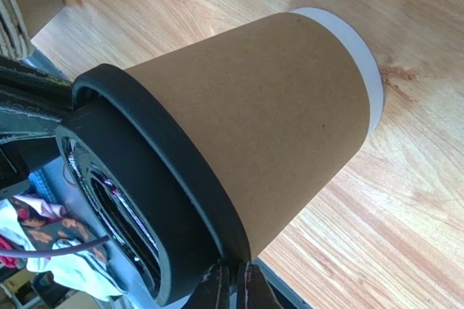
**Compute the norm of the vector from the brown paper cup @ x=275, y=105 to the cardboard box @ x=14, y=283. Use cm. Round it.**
approx. 491 cm

